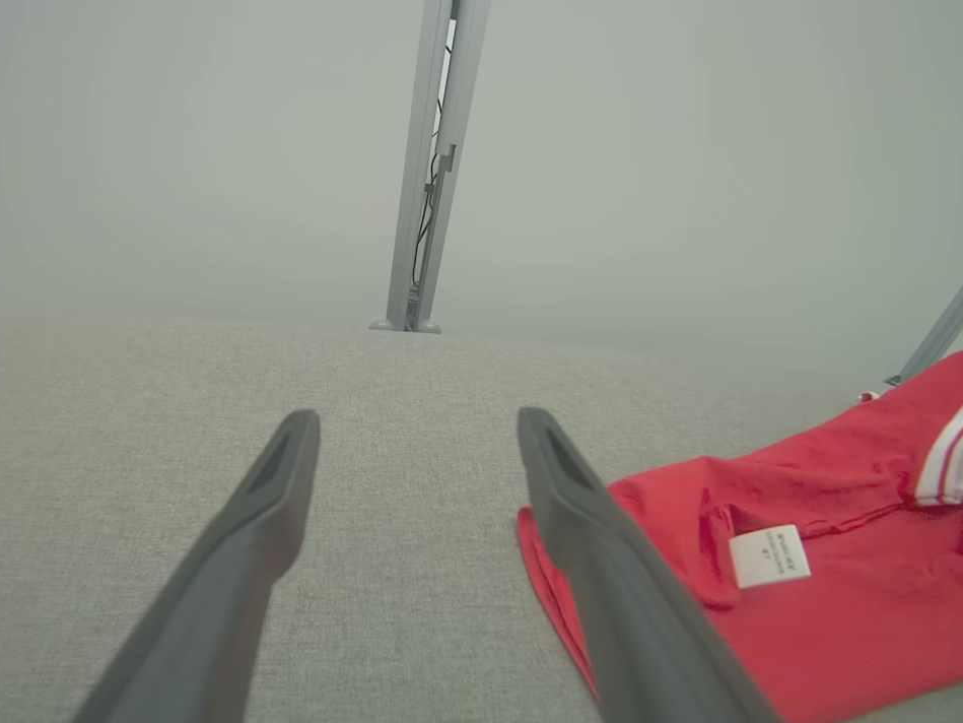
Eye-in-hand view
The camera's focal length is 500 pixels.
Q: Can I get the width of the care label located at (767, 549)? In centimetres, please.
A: 2.7
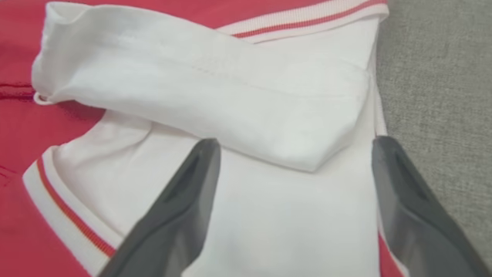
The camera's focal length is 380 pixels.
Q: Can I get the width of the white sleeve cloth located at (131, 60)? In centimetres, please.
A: 3.8
